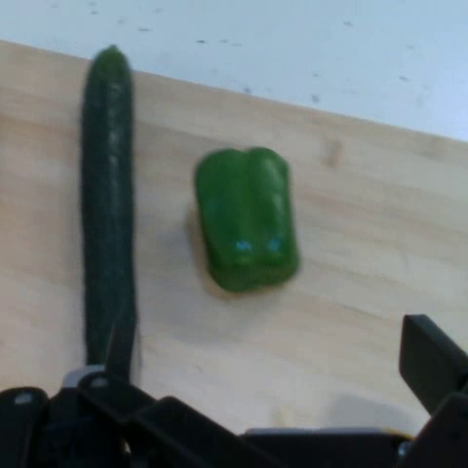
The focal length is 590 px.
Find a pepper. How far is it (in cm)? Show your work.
Location: (247, 217)
Edges: (238, 151), (254, 289)
Apparent span = sqrt((254 - 238)^2 + (289 - 151)^2) = 139 px
True span: about 8.9 cm
Depth = focal length * true span / apparent span = 590 * 8.9 / 139 = 37.8 cm
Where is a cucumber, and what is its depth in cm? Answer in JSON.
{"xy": [108, 206], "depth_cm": 40.0}
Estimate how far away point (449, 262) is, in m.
0.379
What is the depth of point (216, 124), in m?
0.455
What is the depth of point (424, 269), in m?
0.380
